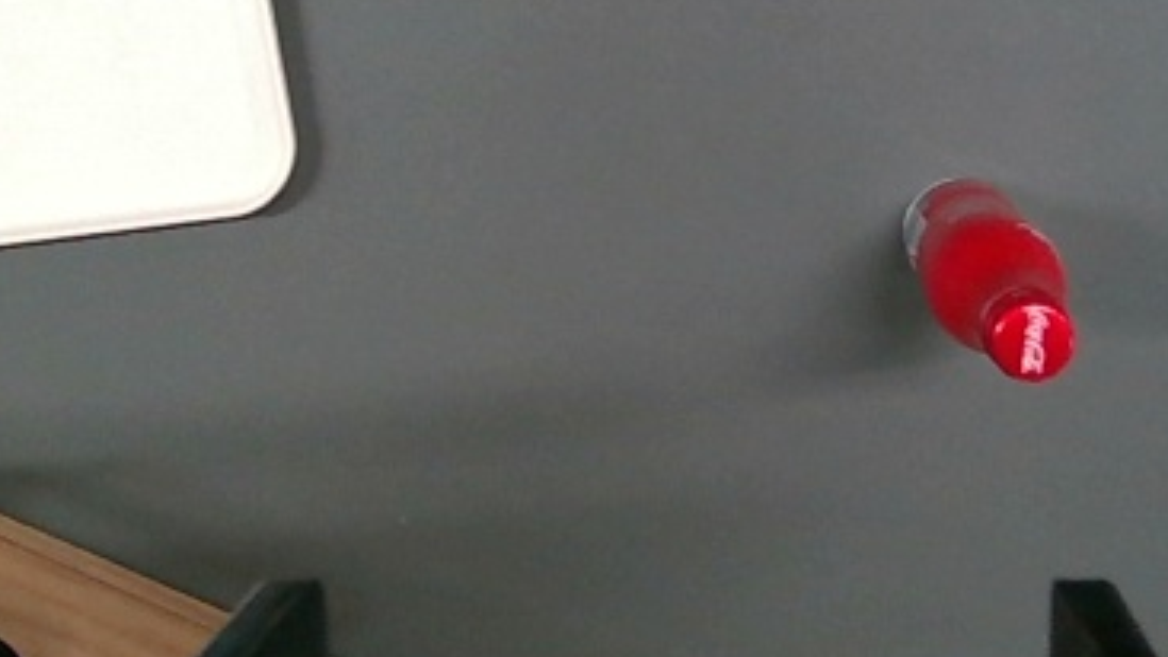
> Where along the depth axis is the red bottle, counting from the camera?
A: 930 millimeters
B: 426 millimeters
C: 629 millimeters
B
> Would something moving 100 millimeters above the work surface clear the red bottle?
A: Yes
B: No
B
